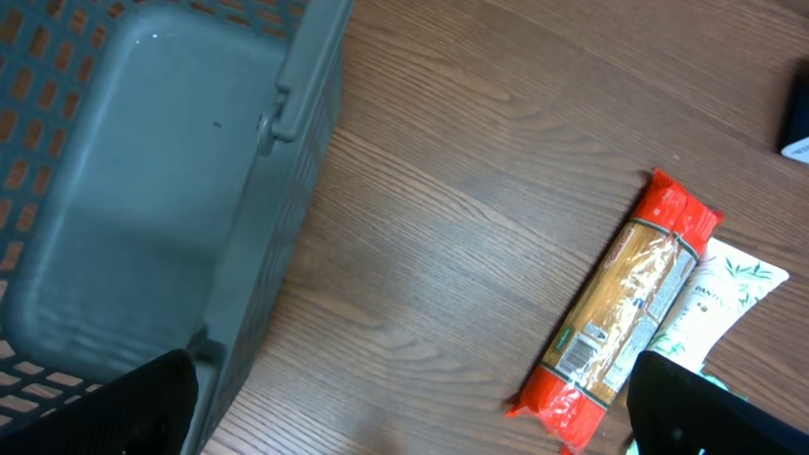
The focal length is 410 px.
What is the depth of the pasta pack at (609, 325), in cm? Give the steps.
Physical span ≈ 28.0 cm
Edges: (547, 429), (689, 194)
Apparent span = √((689 - 547)² + (429 - 194)²) = 275 px
Distance = focal length × physical span / apparent span = 410 × 28.0 / 275 = 41.7 cm
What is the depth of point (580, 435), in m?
0.405
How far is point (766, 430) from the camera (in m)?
0.061
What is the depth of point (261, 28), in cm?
39.2
